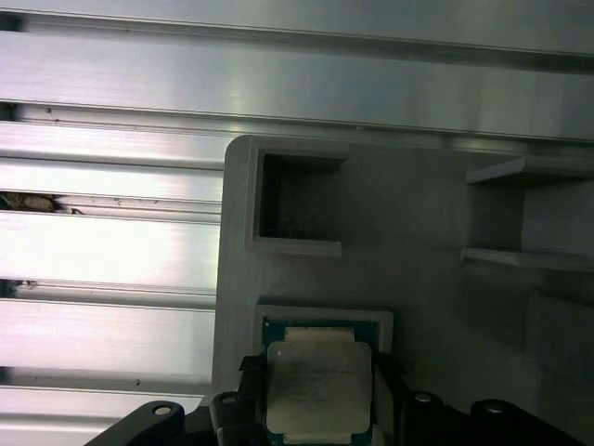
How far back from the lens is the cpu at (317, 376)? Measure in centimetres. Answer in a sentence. Its depth is about 14.5cm.
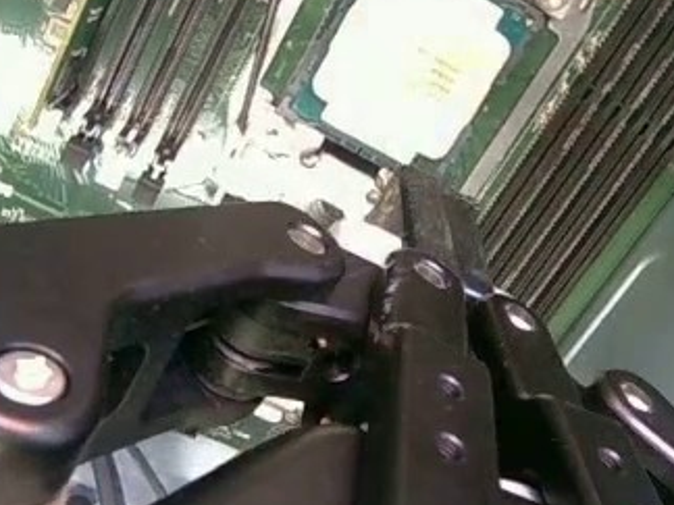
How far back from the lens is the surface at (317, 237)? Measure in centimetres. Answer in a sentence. Its depth is about 11.8cm.
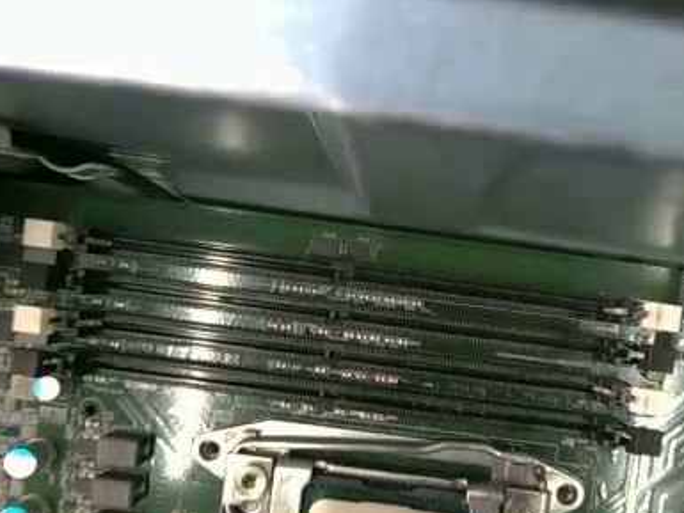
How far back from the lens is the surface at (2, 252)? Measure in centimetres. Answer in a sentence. Its depth is about 19.5cm.
